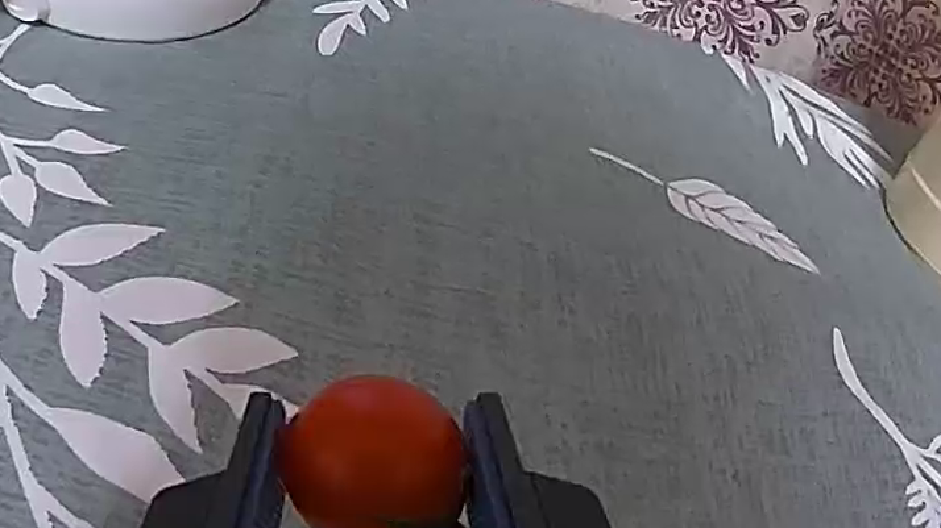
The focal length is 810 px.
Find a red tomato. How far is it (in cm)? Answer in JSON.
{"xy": [373, 450], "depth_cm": 10.7}
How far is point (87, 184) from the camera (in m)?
0.259
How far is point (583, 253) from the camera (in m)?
0.287
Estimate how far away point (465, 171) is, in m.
0.314
